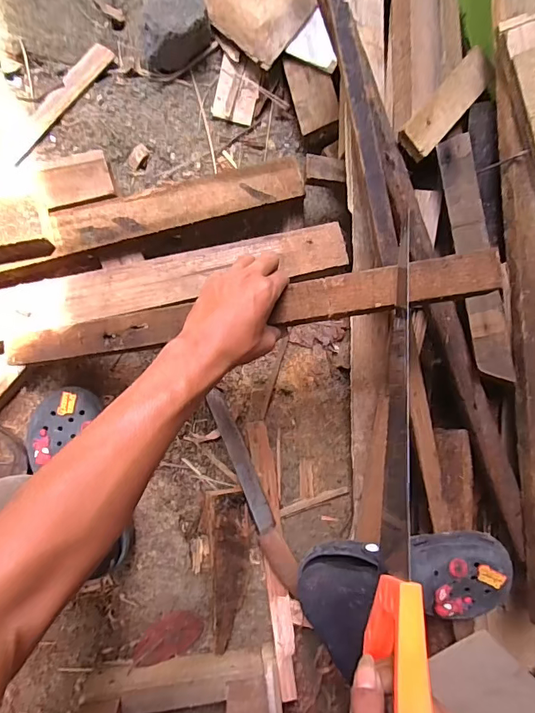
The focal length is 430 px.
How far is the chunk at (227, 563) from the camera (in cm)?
63.4
